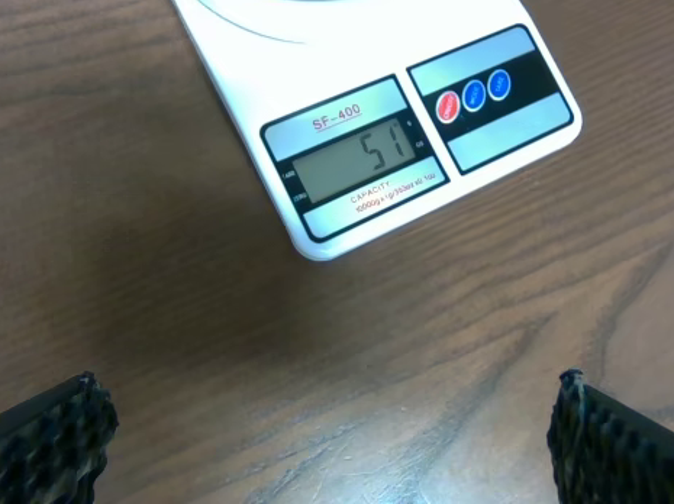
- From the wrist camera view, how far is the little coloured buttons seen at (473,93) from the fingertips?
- 17.1 cm away.
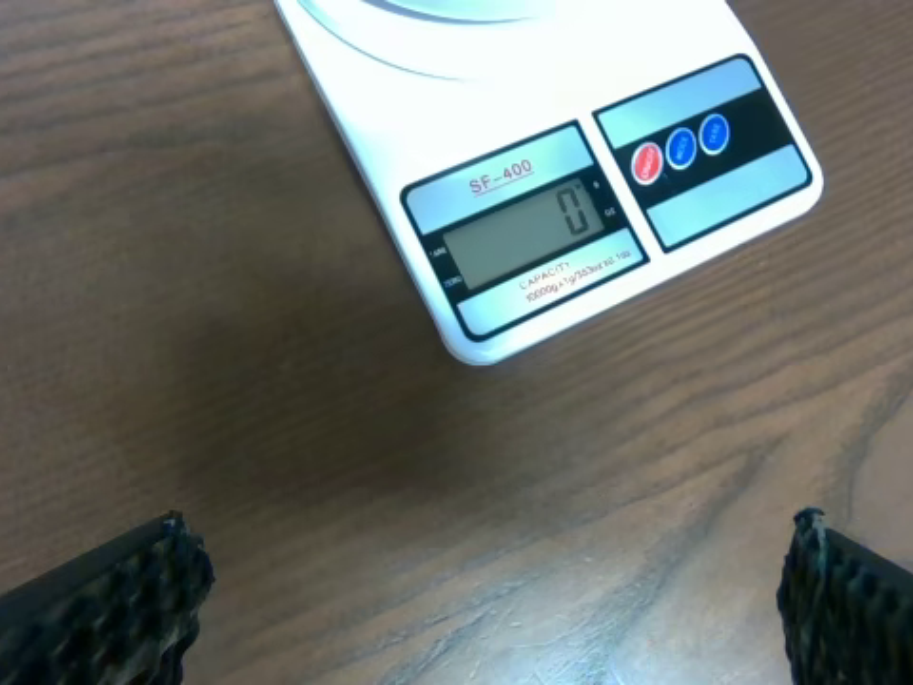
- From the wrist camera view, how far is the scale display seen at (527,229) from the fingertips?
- 12.8 cm away.
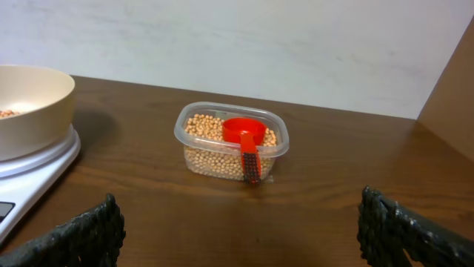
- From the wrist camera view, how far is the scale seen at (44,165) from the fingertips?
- 30.5 cm away.
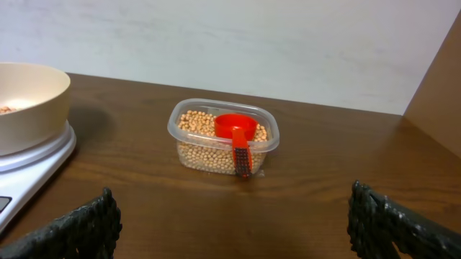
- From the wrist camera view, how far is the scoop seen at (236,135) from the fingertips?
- 21.9 cm away.
